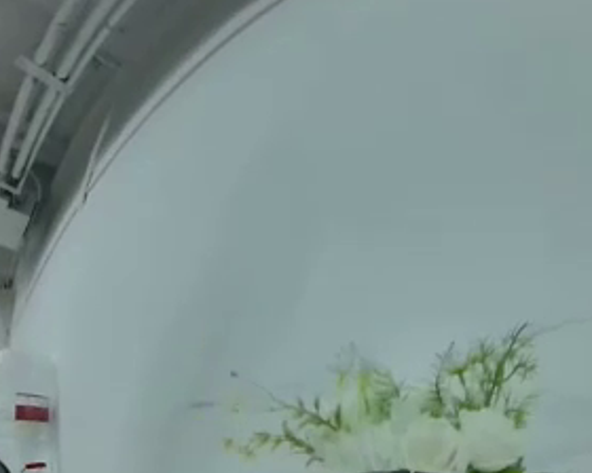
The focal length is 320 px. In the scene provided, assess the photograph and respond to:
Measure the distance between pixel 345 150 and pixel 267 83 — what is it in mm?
427

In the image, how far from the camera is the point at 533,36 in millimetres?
384

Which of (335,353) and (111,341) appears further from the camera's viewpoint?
(111,341)

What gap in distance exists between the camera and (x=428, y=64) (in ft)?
1.61

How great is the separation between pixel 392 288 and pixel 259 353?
0.740ft

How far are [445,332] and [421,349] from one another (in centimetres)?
3.2

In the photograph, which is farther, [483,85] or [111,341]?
[111,341]

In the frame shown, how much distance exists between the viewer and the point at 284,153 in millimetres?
626

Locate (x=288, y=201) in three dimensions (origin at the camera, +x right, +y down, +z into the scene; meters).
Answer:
(-0.013, -0.057, 0.554)

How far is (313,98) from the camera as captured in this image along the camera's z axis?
2.138 feet

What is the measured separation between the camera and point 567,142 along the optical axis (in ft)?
0.94

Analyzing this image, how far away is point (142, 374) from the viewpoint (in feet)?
2.23

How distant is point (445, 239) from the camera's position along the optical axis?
13.35 inches

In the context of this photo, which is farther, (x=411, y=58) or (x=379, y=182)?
(x=411, y=58)

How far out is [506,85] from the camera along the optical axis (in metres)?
0.38

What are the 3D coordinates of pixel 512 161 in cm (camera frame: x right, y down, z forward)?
(24.4, -10.2, 32.3)

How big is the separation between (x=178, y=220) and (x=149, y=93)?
1297 millimetres

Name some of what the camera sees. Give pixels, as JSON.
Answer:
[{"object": "flowers", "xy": [415, 410]}]
